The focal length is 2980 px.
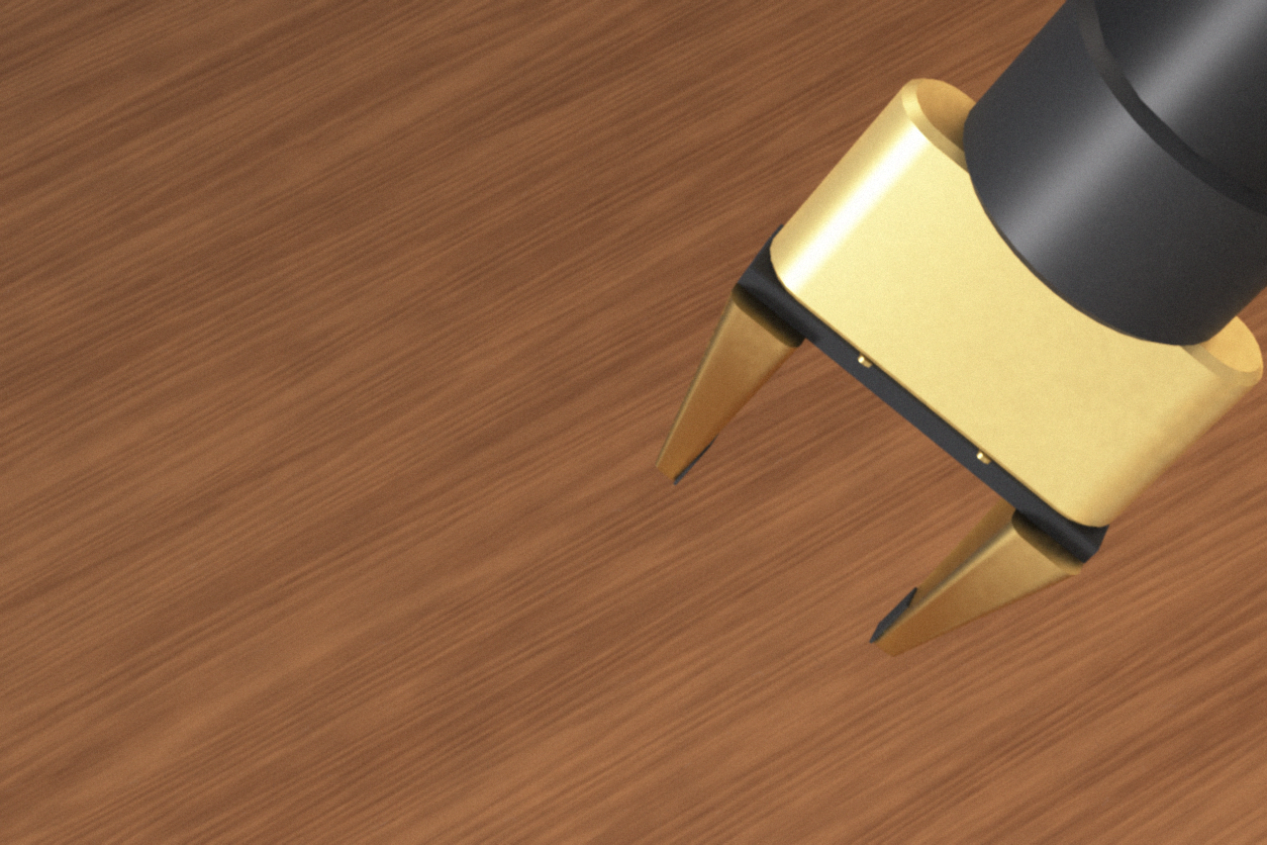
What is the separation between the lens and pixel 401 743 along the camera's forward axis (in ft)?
6.15

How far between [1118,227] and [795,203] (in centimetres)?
157.5

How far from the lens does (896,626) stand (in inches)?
27.42

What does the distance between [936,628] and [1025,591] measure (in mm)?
30

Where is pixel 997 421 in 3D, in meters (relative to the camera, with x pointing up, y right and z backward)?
(0.000, 0.080, -0.652)

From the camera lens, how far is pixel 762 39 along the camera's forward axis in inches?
90.75

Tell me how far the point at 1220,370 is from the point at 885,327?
0.07m

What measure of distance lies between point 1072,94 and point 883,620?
6.41 inches

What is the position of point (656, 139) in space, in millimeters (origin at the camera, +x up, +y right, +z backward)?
(214, 18, -2244)

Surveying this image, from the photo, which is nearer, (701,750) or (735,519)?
(701,750)

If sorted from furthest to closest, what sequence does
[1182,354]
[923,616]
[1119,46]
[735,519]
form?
[735,519]
[923,616]
[1182,354]
[1119,46]

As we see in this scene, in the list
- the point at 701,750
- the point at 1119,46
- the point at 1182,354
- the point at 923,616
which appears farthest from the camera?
the point at 701,750

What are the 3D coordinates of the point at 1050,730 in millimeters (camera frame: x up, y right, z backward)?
(-185, 250, -1784)

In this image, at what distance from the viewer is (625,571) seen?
194.1cm

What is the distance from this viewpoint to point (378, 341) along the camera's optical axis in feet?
7.03

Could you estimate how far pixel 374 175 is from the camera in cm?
227.8

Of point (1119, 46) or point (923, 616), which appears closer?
point (1119, 46)

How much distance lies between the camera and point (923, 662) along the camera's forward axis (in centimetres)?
184.0

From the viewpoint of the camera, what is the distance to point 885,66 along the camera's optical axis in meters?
2.25

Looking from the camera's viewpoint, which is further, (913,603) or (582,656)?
(582,656)

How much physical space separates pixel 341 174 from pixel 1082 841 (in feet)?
2.82

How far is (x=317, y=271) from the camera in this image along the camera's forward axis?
2212mm

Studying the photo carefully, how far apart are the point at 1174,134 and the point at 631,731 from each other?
1292mm
